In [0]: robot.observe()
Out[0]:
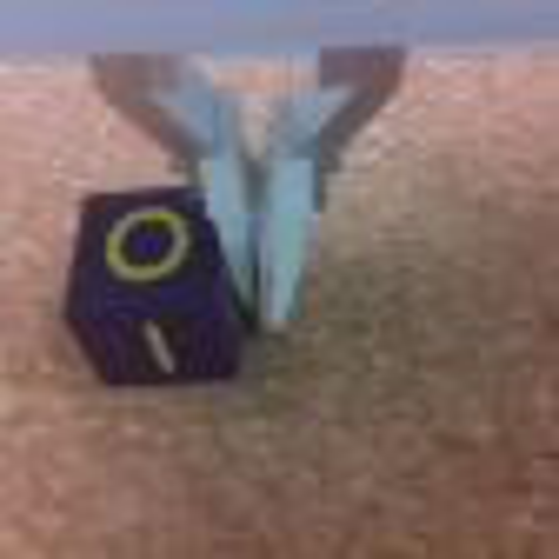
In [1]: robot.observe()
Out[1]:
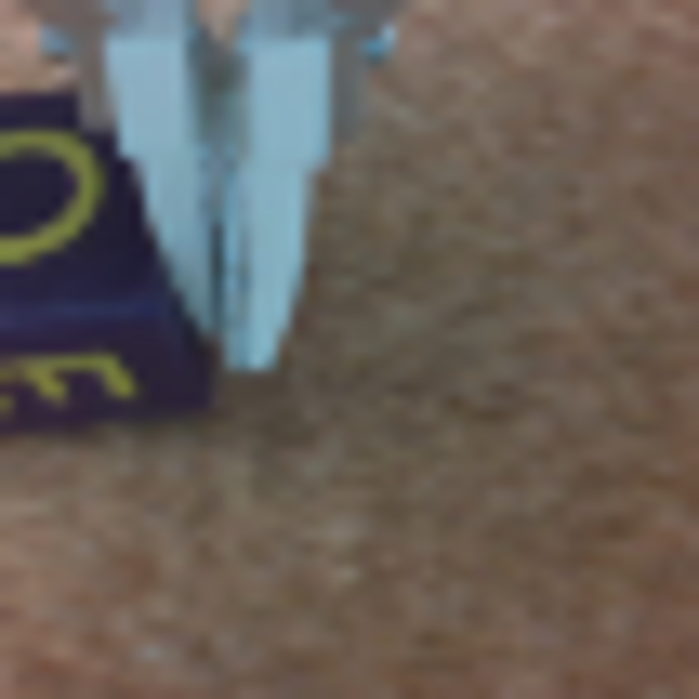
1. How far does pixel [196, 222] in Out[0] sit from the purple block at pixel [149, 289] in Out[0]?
Around 1.9 cm.
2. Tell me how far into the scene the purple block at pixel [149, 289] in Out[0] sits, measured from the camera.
14.8 cm from the camera.
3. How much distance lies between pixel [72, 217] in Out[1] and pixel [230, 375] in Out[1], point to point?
~5.5 cm
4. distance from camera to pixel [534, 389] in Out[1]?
Depth: 19.2 cm.
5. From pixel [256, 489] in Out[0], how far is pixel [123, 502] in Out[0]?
I get 3.0 cm.
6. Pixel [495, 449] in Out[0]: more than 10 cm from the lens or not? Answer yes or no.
yes
